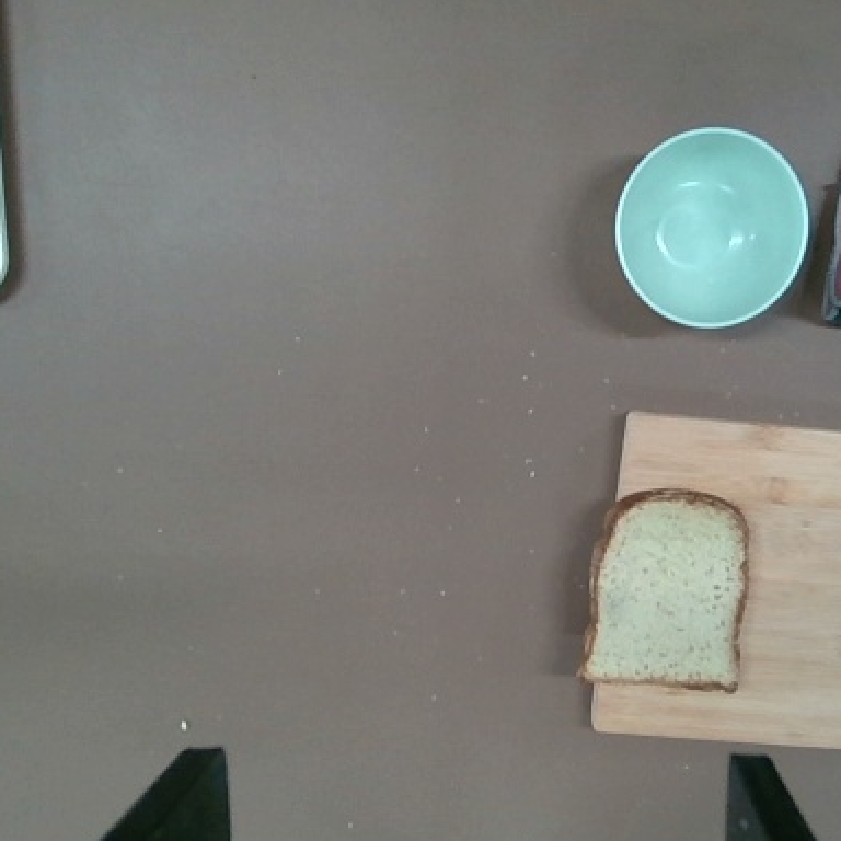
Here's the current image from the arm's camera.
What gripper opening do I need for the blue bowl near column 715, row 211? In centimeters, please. 11.8 centimeters
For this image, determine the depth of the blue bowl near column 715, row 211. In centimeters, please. 55.6 centimeters
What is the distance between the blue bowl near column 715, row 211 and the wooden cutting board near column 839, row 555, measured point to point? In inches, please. 10.2 inches
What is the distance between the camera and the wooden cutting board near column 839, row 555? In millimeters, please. 609 millimeters
